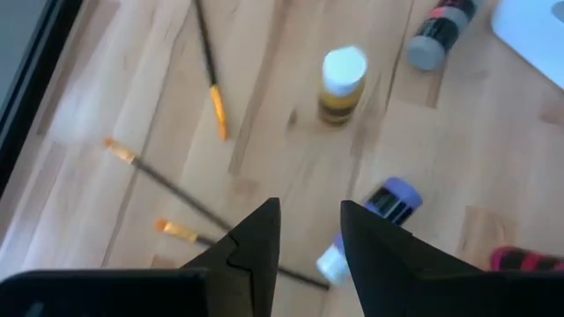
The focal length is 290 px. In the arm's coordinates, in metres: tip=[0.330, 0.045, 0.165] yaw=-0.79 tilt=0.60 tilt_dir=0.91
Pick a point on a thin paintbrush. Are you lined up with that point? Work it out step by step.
Thin paintbrush: pixel (195, 204)
Where the gripper would land if it went straight down: (312, 223)
Gap right in the picture ≈ -0.112 m
Gap up in the picture ≈ 0.018 m
Picture right, in the arm's axes = (cos(yaw), sin(yaw)) = (cos(-0.79), sin(-0.79)) = (0.704, -0.710)
Picture up, in the arm's axes = (-sin(yaw), cos(yaw)) = (0.710, 0.704)
Move = gap right × picture right + gap up × picture up = -0.112 × (0.704, -0.710) + 0.018 × (0.710, 0.704) = (-0.066, 0.092) m
Target = tip + move = (0.330, 0.045) + (-0.066, 0.092) = (0.264, 0.137) m
Length of the move = √((-0.066)² + 0.092²) = 0.113 m
Lined up (within 0.02 m)? 0.113 ≥ 0.02, so no
